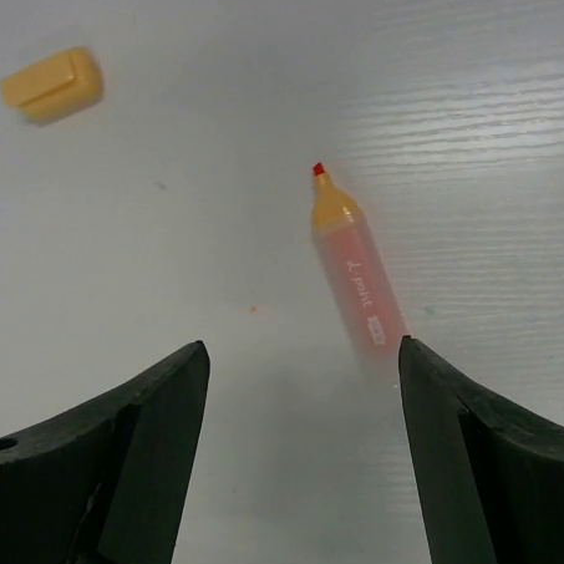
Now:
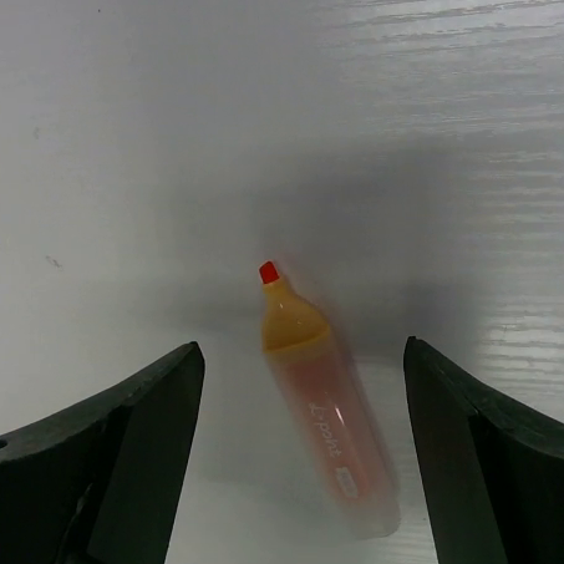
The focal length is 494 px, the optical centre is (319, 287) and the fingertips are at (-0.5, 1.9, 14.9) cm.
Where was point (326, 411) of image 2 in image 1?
[361, 268]
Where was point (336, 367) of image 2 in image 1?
[367, 240]
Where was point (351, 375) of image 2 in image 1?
[378, 249]
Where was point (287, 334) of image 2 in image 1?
[329, 212]
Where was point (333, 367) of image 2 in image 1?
[364, 240]
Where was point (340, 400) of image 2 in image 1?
[371, 263]
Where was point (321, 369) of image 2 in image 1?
[356, 239]
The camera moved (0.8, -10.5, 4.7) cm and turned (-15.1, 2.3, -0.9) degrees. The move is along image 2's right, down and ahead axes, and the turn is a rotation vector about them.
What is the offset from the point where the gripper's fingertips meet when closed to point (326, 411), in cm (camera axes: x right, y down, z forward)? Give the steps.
Match in image 1: (361, 268)
Lens distortion: small
Corrected for the turn = (361, 268) rotated by (15.1, -2.3, 0.9) degrees = (344, 134)
Parallax in y = 134 - 411 = -277 px
Pixels from centre = 134 - 287 = -153 px
Depth = (focal length * move down - pixels from centre * move ahead) / parallax = (494 * (-10.5) - (-153) * 4.7) / (-277) = (-5187 - (-719.1)) / (-277) = -4467.9 / (-277) = 16.1 cm
Right of the camera = (x - centre x) * depth / focal length = (326 - 319) * 16.1 / 494 = 0.2 cm
Down from the camera = (y - centre y) * depth / focal length = (411 - 287) * 16.1 / 494 = 4.0 cm
From the fingertips = (right, down, depth) - fingertips = (0.2, 4.0, 16.1) - (-0.5, 1.9, 14.9) = (0.7, 2.1, 1.2) cm
Is that point where the fingertips would close? no
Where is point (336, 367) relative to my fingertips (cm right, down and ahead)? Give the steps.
Match in image 1: (367, 240)
Lens distortion: small
Corrected for the turn = (367, 240) rotated by (15.1, -2.3, 0.9) degrees = (351, 103)
Parallax in y = 103 - 367 = -264 px
Pixels from centre = 103 - 287 = -184 px
Depth = (focal length * move down - pixels from centre * move ahead) / parallax = (494 * (-10.5) - (-184) * 4.7) / (-264) = (-5187 - (-864.8)) / (-264) = -4322.2 / (-264) = 16.4 cm
Right of the camera = (x - centre x) * depth / focal length = (336 - 319) * 16.4 / 494 = 0.6 cm
Down from the camera = (y - centre y) * depth / focal length = (367 - 287) * 16.4 / 494 = 2.7 cm
From the fingertips = (right, down, depth) - fingertips = (0.6, 2.7, 16.4) - (-0.5, 1.9, 14.9) = (1.1, 0.8, 1.5) cm
Is that point where the fingertips would close? maybe
